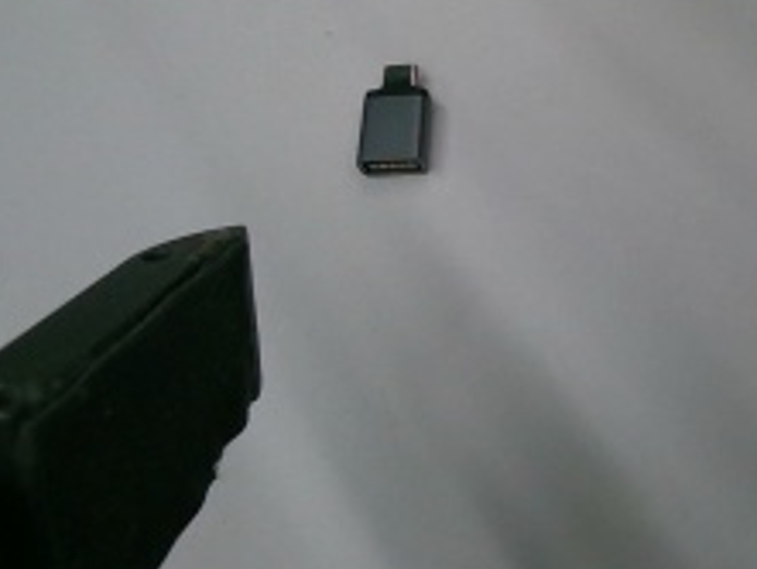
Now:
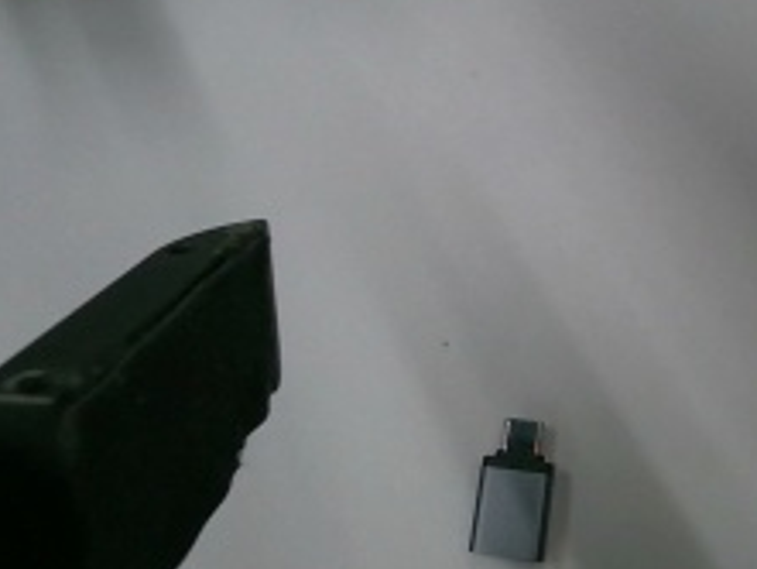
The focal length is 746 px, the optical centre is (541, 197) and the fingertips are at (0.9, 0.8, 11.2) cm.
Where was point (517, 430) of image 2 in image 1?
[392, 74]
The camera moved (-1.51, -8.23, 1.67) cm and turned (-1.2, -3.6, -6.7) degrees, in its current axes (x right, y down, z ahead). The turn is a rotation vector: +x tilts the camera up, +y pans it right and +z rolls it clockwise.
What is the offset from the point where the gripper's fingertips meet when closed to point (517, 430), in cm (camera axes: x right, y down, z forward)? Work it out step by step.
Same point in image 1: (392, 74)
Lens distortion: small
With the camera's turn undone = (392, 74) rotated by (1.2, 3.6, 6.7) degrees = (456, 45)
Disparity in y = 45 - 430 = -385 px
Pixels from centre = 45 - 197 = -152 px
Depth = (focal length * move down - pixels from centre * move ahead) / disparity = (746 * (-8.23) - (-152) * 1.67) / (-385) = (-6139.58 - (-253.84)) / (-385) = -5885.74 / (-385) = 15.3 cm
Right of the camera = (x - centre x) * depth / focal length = (517 - 541) * 15.3 / 746 = -0.5 cm
Down from the camera = (y - centre y) * depth / focal length = (430 - 197) * 15.3 / 746 = 4.8 cm
From the fingertips = (right, down, depth) - fingertips = (-0.5, 4.8, 15.3) - (0.9, 0.8, 11.2) = (-1.4, 4.0, 4.1) cm
Between the fingers? no
